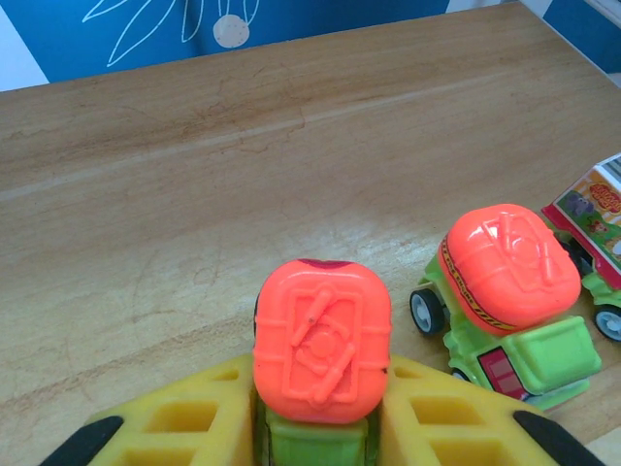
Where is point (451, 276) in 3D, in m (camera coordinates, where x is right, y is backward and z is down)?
(0.035, -0.095, 0.011)

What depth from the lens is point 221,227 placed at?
12.6 cm

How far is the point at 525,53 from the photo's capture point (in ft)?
0.611

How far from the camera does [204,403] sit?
2.81 inches

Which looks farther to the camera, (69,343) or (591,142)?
(591,142)

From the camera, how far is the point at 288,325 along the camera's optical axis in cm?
6.6

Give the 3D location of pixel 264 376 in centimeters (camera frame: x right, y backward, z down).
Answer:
(-0.8, -6.7, 2.5)

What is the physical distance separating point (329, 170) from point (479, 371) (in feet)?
0.270

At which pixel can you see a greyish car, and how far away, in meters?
(597, 218), 0.105 meters

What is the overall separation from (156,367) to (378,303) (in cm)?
6.8

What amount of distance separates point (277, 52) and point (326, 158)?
0.219ft

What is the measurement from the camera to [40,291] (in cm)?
11.1

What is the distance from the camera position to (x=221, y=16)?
0.366 meters

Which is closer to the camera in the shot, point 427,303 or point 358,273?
point 358,273

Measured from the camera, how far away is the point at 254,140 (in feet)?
0.481

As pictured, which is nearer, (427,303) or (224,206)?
(427,303)

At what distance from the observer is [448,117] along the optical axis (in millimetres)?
159

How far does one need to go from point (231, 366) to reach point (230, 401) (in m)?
0.016
